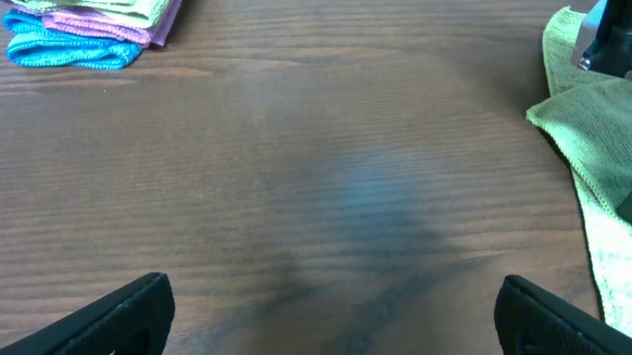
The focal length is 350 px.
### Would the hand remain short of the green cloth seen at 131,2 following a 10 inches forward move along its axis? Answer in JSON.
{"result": false}

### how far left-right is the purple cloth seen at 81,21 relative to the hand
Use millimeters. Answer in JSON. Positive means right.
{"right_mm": -184}

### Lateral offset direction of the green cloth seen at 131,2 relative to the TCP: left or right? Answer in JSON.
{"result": "left"}

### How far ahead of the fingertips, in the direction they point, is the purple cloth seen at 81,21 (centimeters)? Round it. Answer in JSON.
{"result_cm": 21}

